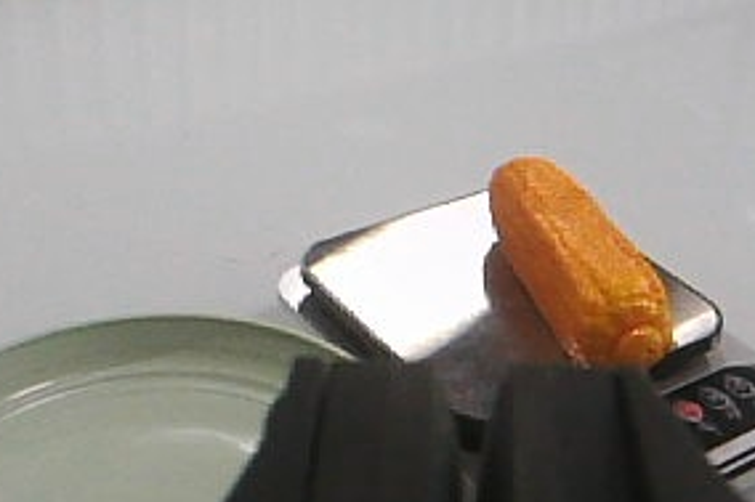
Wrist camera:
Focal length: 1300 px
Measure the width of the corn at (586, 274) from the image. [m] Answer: 0.043 m
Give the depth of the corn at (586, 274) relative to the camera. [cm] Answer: 48.8 cm
